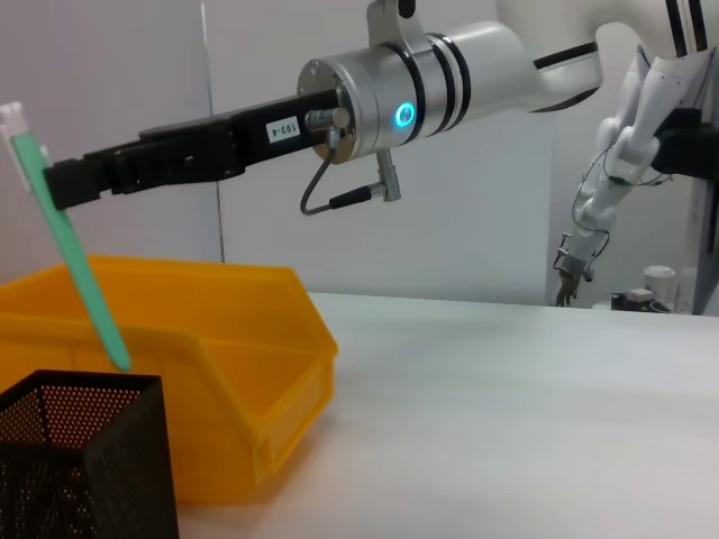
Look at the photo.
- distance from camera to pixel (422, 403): 0.56 m
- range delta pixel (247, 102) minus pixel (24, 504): 0.52 m
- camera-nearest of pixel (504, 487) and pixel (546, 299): pixel (504, 487)
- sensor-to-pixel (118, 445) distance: 0.31 m
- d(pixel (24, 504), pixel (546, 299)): 0.63 m
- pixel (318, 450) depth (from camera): 0.49 m
